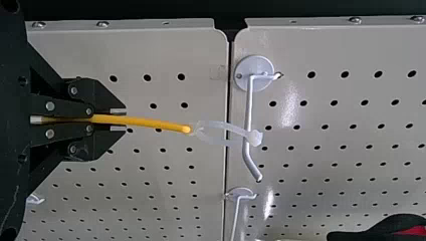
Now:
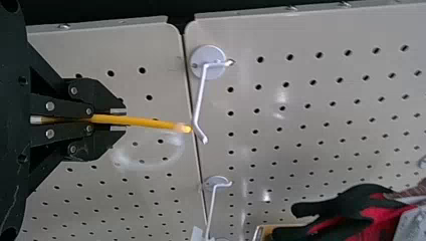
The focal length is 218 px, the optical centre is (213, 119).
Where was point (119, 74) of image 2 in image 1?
[155, 79]
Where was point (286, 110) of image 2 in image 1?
[329, 129]
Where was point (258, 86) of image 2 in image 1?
[303, 103]
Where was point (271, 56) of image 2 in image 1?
[325, 72]
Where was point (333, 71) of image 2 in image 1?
[389, 93]
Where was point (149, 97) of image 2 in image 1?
[184, 105]
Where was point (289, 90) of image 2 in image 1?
[336, 109]
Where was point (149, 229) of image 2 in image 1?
[164, 231]
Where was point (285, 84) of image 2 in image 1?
[333, 103]
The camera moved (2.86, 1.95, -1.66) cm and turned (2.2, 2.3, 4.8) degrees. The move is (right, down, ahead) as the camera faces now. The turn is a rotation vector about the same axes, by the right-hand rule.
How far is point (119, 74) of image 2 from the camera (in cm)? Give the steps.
Same point in image 1: (155, 79)
Lens distortion: small
With the camera's turn undone = (155, 79) rotated by (-2.2, -2.3, -4.8) degrees = (143, 93)
Shift in x = 143 - 119 = 24 px
Pixels from centre = 143 - 213 = -70 px
Depth = (focal length · move right - pixels from centre · move ahead) / shift = (218 · 2.86 - (-70) · (-1.66)) / 24 = (623.48 - 116.2) / 24 = 507.28 / 24 = 21.1 cm
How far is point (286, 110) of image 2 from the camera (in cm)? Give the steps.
Same point in image 1: (329, 129)
Lens distortion: small
With the camera's turn undone = (329, 129) rotated by (-2.2, -2.3, -4.8) degrees = (319, 128)
Shift in x = 319 - 286 = 33 px
Pixels from centre = 319 - 213 = 106 px
Depth = (focal length · move right - pixels from centre · move ahead) / shift = (218 · 2.86 - 106 · (-1.66)) / 33 = (623.48 - (-175.96)) / 33 = 799.44 / 33 = 24.2 cm
